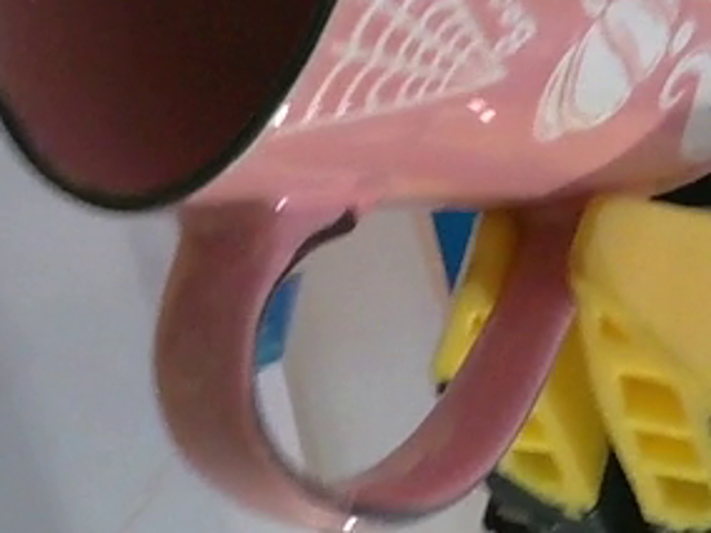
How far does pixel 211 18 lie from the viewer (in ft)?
0.484

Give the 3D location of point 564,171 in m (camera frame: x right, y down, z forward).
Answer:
(0.030, -0.014, 0.142)

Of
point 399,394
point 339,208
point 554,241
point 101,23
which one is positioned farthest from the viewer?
point 399,394

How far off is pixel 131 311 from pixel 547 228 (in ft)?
1.432

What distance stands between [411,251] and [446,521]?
20.9 centimetres

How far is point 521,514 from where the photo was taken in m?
0.207

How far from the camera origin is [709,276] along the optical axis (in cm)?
15.7

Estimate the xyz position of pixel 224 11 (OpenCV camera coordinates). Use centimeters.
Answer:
(-2.0, -3.8, 14.8)

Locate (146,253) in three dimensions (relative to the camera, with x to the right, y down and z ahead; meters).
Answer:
(-0.127, -0.007, 0.598)

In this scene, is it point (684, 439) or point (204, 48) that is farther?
point (684, 439)

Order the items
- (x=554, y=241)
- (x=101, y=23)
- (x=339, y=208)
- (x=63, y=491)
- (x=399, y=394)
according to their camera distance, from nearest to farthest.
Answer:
(x=339, y=208)
(x=101, y=23)
(x=554, y=241)
(x=63, y=491)
(x=399, y=394)

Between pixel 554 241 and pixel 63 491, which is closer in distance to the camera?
pixel 554 241

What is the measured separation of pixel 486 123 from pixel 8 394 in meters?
0.379

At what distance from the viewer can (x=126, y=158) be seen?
0.412 feet

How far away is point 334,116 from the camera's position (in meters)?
0.099

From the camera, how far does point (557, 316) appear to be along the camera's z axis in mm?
155

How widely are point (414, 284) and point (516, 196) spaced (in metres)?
0.625

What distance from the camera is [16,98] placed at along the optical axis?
0.127 m

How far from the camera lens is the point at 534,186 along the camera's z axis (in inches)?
5.65

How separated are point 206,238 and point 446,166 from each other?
0.102ft

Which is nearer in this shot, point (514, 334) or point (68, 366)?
point (514, 334)

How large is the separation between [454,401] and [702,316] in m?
0.043

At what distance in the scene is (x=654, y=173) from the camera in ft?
0.519
